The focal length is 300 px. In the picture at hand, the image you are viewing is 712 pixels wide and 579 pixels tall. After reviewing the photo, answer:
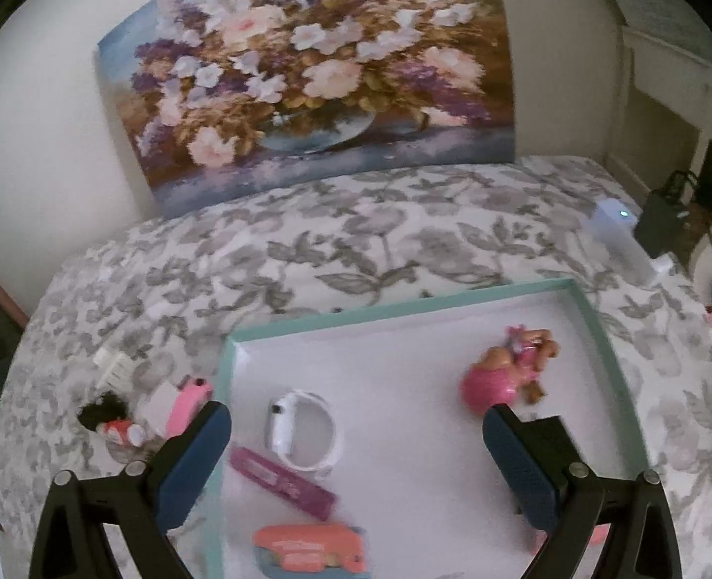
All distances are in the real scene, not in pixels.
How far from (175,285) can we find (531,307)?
390 millimetres

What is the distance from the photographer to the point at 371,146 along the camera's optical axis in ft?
1.265

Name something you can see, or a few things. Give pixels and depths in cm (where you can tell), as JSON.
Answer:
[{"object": "pink band", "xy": [186, 401]}, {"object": "black charger", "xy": [551, 429], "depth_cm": 13.8}, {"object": "teal-rimmed white tray", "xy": [398, 308], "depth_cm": 22.1}, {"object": "magenta bar", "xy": [282, 483], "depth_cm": 16.3}, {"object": "pink doll", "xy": [507, 374], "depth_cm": 15.9}, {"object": "flower painting", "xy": [319, 80], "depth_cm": 32.6}]

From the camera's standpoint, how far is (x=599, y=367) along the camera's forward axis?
17.1 cm

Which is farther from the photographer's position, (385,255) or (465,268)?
(385,255)

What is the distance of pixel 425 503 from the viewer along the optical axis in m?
0.150

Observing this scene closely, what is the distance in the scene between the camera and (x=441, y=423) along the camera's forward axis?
0.183 meters

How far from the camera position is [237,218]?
0.401m

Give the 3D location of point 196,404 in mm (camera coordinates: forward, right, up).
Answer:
(180, -112, -78)

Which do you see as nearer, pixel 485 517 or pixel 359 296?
pixel 485 517

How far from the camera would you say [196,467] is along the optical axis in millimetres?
71

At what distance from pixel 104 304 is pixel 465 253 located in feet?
1.672

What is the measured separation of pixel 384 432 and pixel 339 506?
0.059 meters

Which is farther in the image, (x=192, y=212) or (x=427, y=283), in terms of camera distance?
(x=192, y=212)

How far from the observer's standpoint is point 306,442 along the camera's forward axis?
190 millimetres

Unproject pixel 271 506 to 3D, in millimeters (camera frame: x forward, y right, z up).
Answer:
(162, -58, -146)

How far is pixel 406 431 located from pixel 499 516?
0.088 meters

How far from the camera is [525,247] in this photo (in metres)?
0.271
